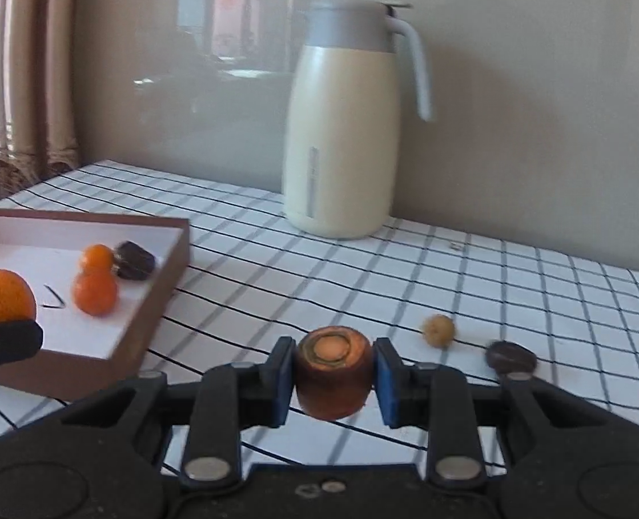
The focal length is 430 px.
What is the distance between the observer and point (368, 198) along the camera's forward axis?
0.486 m

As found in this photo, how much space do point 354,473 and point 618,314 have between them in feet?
1.494

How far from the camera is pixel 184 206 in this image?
565 mm

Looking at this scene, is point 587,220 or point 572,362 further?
point 587,220

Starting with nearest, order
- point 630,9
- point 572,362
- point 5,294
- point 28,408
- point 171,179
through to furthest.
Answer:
point 5,294, point 28,408, point 572,362, point 630,9, point 171,179

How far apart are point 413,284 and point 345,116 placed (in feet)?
0.629

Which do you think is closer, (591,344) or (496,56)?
(591,344)

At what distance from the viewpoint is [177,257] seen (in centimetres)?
38.1

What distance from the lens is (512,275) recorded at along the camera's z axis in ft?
1.474

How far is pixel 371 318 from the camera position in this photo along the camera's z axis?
37.0 cm

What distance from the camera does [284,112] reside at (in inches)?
23.79

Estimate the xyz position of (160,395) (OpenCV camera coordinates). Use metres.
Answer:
(-0.034, 0.030, 0.084)

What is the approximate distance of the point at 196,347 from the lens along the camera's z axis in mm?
319

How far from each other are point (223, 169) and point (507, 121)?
44.5cm

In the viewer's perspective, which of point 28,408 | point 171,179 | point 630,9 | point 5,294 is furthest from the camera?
point 171,179

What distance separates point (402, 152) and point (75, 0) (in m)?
0.750

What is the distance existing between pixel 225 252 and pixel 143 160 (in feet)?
1.328

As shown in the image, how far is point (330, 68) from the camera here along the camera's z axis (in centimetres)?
42.4

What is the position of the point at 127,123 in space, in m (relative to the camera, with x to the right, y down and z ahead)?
(-0.369, -0.256, 0.726)

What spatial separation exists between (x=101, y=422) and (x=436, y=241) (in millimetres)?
485

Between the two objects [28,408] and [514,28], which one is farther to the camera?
[514,28]

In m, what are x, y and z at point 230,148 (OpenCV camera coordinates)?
(-0.144, -0.178, 0.662)

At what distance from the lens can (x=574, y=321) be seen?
370mm
